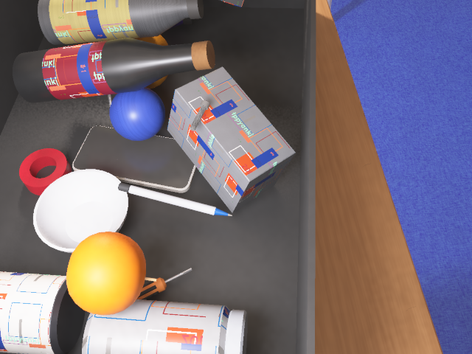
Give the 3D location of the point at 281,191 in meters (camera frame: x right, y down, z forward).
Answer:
(0.053, 0.017, 0.594)

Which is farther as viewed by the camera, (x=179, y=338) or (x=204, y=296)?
(x=204, y=296)

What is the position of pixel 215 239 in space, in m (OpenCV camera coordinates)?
(-0.023, 0.069, 0.563)

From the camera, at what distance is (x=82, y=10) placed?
0.59m

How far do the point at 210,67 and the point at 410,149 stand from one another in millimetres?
1072

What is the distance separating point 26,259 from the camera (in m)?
0.56

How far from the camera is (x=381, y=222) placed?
0.57m

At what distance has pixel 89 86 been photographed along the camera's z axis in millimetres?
570

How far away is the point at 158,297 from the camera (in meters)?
0.53

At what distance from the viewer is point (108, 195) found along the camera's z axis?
589mm

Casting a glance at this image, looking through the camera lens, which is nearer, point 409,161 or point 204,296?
point 204,296

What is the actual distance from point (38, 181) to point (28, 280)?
15.8 cm

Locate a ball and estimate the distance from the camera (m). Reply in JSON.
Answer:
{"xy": [137, 114], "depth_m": 0.586}

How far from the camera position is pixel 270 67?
708 millimetres

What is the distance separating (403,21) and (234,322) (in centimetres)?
161.3

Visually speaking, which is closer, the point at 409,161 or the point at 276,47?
the point at 276,47

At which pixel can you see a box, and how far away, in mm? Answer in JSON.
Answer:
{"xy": [228, 139], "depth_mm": 518}

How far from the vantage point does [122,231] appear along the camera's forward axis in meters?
0.57

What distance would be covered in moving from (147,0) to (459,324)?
1031 millimetres
